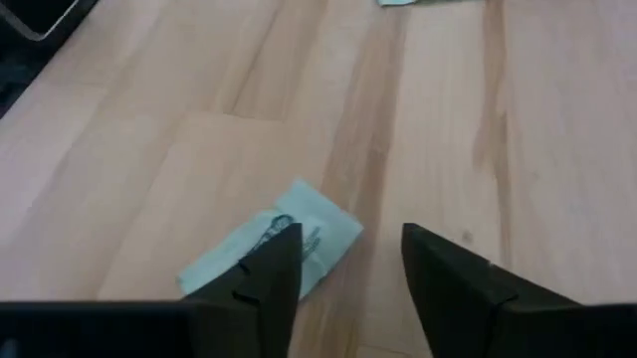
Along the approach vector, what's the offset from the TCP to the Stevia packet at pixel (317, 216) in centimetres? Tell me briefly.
Around 1.3 centimetres to go.
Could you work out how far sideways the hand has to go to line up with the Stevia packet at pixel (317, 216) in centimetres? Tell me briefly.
About 1.1 centimetres left, I think.
